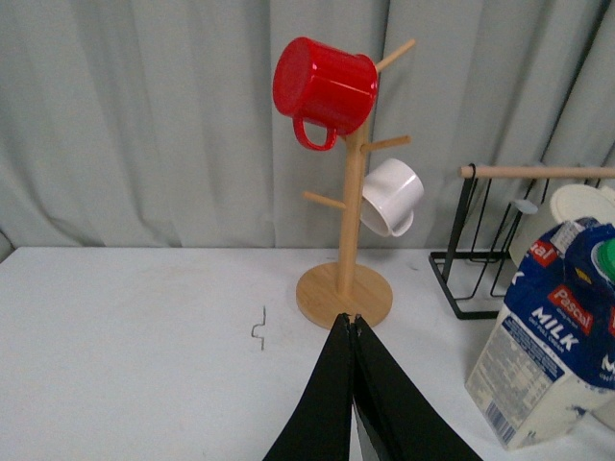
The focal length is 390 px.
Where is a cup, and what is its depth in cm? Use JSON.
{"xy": [325, 86], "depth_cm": 31.8}
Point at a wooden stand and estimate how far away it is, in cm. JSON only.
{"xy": [342, 287], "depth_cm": 48.7}
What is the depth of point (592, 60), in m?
0.43
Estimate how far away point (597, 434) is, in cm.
35.7
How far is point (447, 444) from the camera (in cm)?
6.0
